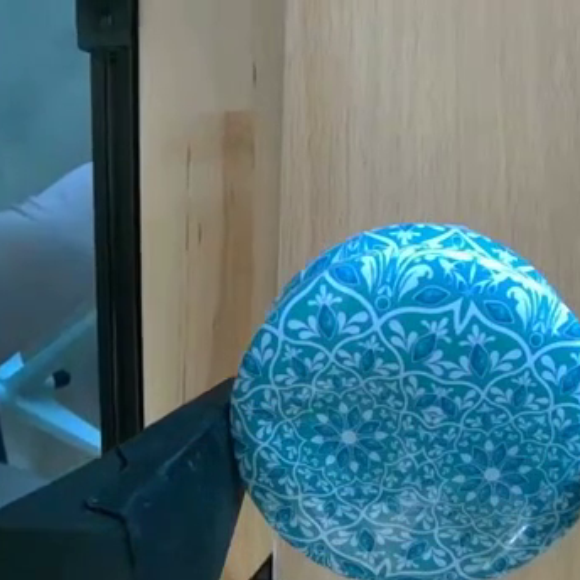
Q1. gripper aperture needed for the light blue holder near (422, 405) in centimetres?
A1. 5.7cm wide.

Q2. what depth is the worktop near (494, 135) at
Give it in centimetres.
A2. The depth is 13.5cm.

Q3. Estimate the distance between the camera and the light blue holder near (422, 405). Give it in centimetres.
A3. I'd estimate 8.0cm.

